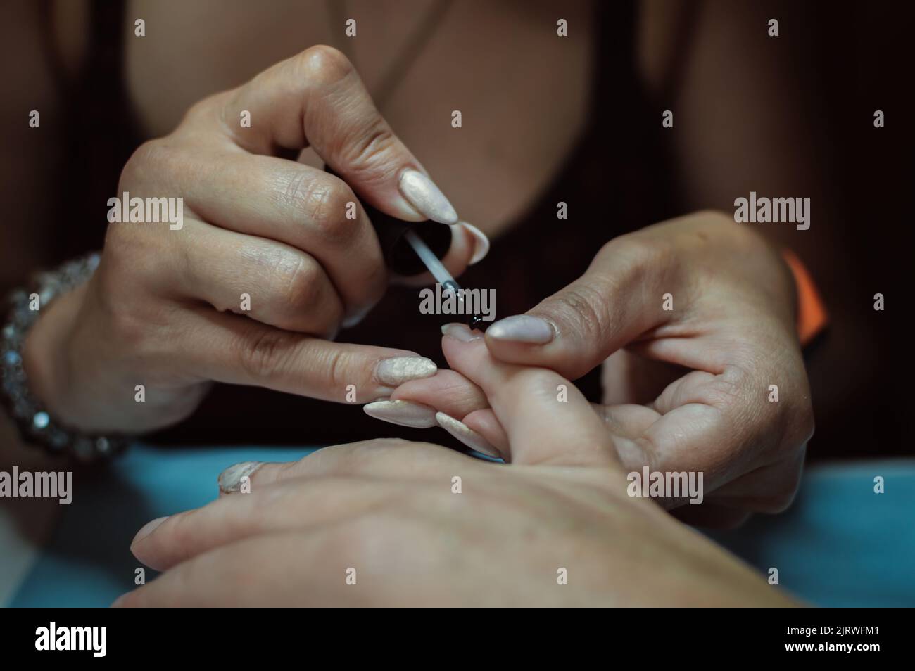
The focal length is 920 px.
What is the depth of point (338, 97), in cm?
23.8
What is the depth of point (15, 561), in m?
0.279
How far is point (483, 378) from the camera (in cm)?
21.3
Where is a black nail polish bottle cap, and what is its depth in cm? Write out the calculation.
Pixel: (398, 243)
Endpoints: (324, 168), (441, 258)
Size in pixels = sqrt((441 - 324)**2 + (258 - 168)**2) = 148 px
True size ~ 4.0 cm
Distance from the camera = focal length * true size / size in pixels = 920 * 4.0 / 148 = 24.9 cm
